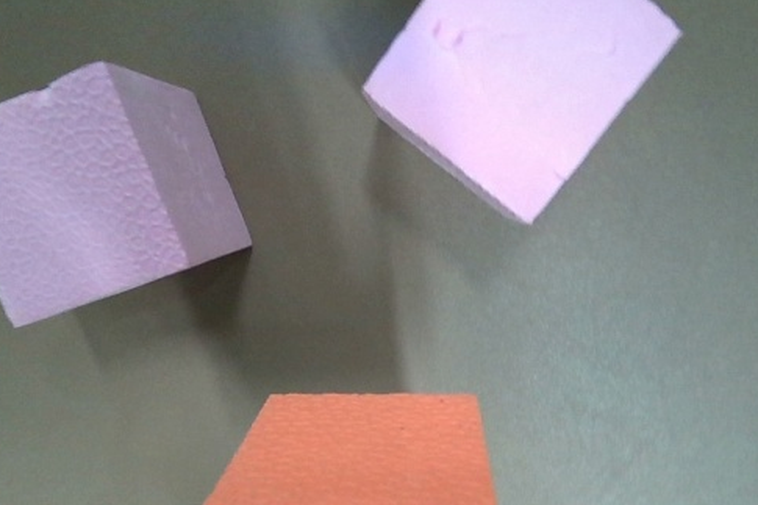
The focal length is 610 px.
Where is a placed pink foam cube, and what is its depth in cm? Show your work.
Pixel: (86, 186)
Edge pixels: (45, 90), (124, 289)
Size in the image = √((124 - 45)² + (289 - 90)²) = 214 px
Actual size ≈ 5.8 cm
Depth = focal length × actual size / size in the image = 610 × 5.8 / 214 = 16.5 cm
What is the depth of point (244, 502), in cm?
12.0
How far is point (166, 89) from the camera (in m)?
0.196
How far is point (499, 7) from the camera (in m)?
0.156
